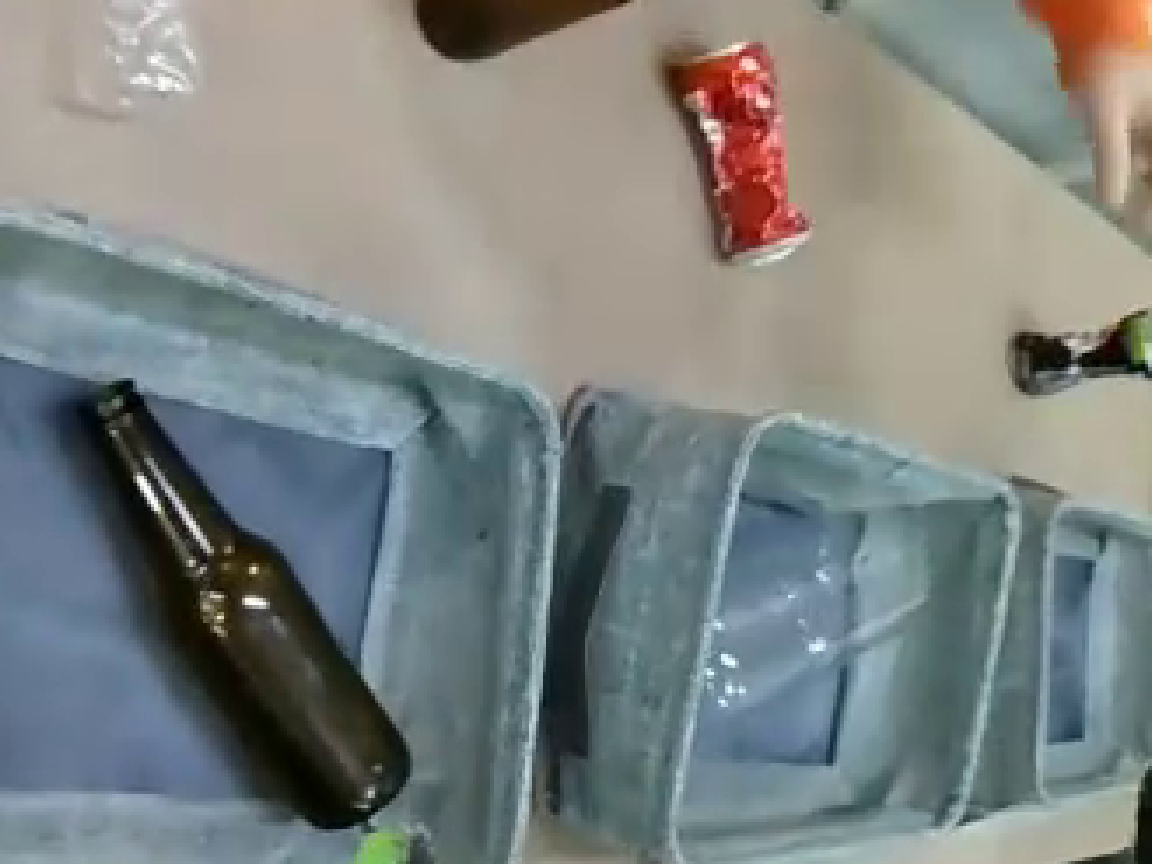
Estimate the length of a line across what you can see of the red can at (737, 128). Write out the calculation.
Real size ≈ 11.8 cm
Endpoints: (716, 55), (774, 256)
Size in pixels = sqrt((774 - 716)^2 + (256 - 55)^2) = 209 px
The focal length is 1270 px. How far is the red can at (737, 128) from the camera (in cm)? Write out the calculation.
Depth = focal length * real size / size in pixels = 1270 * 11.8 / 209 = 71.7 cm
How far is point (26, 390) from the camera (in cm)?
41.9
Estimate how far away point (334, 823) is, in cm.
48.1
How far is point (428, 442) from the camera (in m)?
0.554
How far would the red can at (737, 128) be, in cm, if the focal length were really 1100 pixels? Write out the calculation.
Depth = focal length * real size / size in pixels = 1100 * 11.8 / 209 = 62.1 cm
